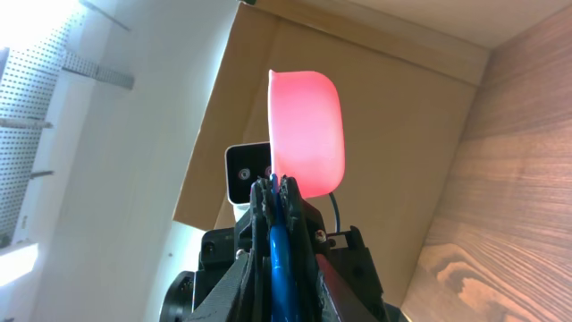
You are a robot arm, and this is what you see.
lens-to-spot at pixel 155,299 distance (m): 2.32
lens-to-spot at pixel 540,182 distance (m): 0.51
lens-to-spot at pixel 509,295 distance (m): 0.50
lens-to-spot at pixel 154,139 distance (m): 2.27
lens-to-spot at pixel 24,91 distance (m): 1.70
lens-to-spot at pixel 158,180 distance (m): 2.28
